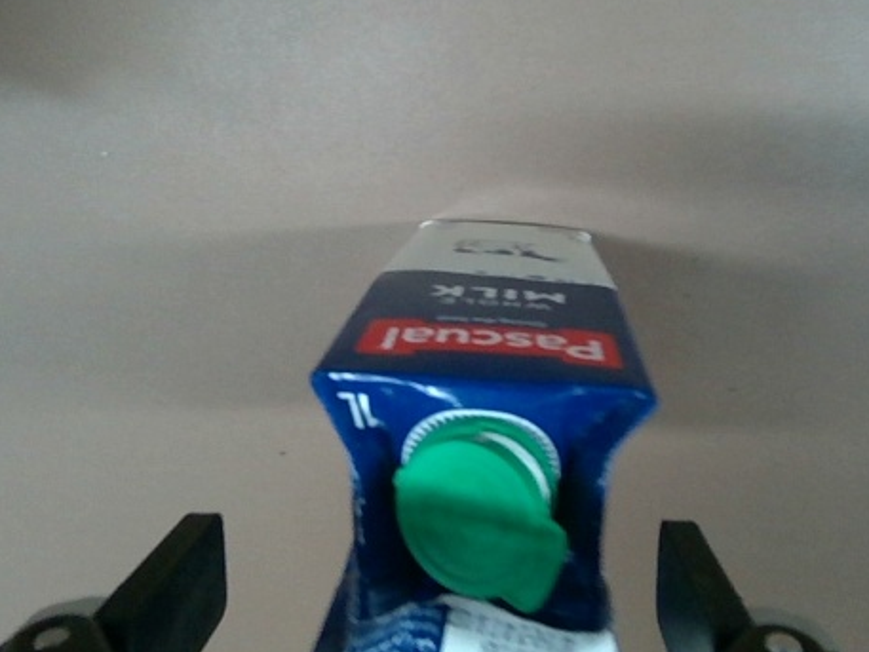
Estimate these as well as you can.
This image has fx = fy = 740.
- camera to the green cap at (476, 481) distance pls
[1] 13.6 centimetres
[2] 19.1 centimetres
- 1
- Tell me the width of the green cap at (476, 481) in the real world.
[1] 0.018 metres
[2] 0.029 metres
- 2
